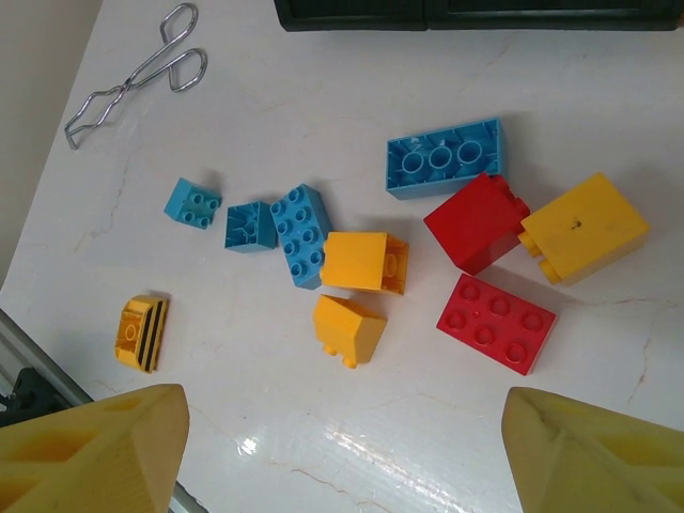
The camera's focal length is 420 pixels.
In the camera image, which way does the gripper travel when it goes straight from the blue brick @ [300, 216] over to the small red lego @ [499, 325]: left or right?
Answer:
Right.
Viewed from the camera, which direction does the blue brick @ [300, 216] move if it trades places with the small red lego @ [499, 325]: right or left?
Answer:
Right.
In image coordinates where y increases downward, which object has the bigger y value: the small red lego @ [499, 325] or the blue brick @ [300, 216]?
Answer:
The small red lego.
